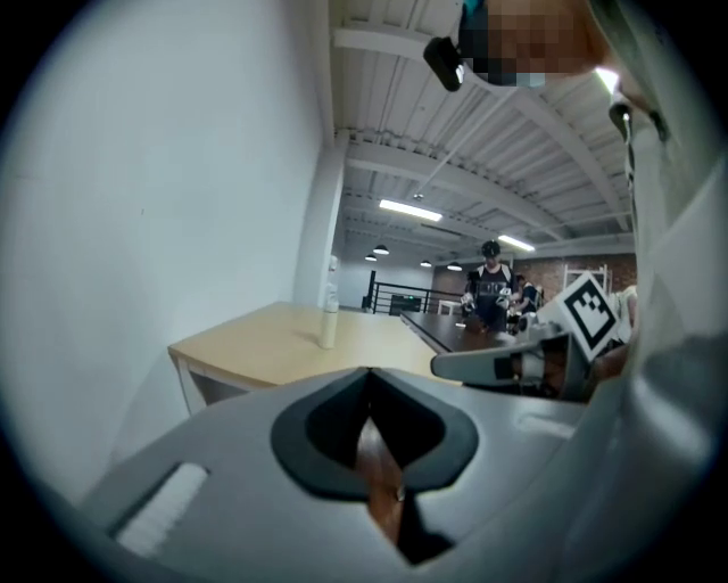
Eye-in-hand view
Please verify whether the lens is less than 100 centimetres from the spot at (329, 323).
Answer: Yes.
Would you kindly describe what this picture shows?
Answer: A fisheye view from a grey and black gripper shows a light wooden table with a pale, bottle-like object on it beside a white wall, with people working at a dark table in the background and a person's blurred face at the top.
what is distance of the spot at (305, 247) to the camera
Answer in centimetres.
Answer: About 176.9 centimetres.
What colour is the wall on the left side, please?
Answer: White
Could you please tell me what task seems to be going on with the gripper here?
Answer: Possibly approaching a bottle-like object
